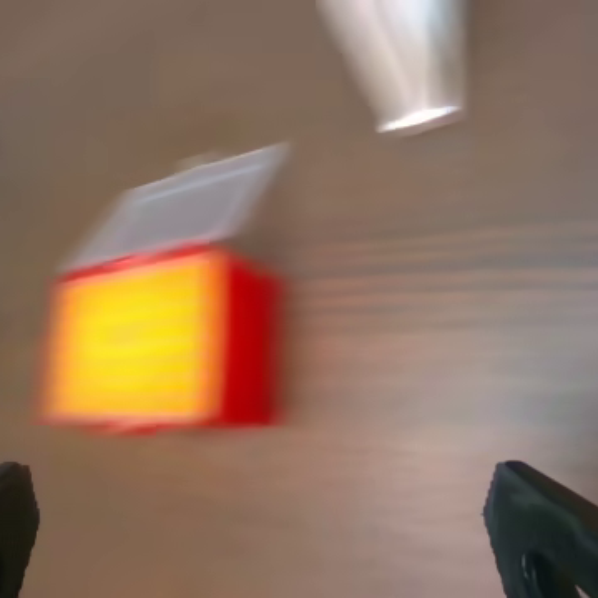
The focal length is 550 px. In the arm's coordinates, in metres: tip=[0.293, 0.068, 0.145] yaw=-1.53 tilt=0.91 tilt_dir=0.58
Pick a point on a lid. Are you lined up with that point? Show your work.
Lid: at (190, 208)
Spot straight below the gripper: (474, 460)
Gap right in the image ≈ -0.166 m
Gap up in the image ≈ 0.153 m
Image right, in the arm's axes = (cos(yaw), sin(yaw)) = (cos(-1.53), sin(-1.53)) = (0.041, -0.999)
Image up, in the arm's axes = (-sin(yaw), cos(yaw)) = (0.999, 0.041)
Move = gap right × image right + gap up × image up = -0.166 × (0.041, -0.999) + 0.153 × (0.999, 0.041) = (0.146, 0.172) m
Goal = tip + move = (0.293, 0.068) + (0.146, 0.172) = (0.439, 0.240) m
Length of the move = √(0.146² + 0.172²) = 0.226 m
Lined up (within 0.02 m)? 0.226 ≥ 0.02, so no
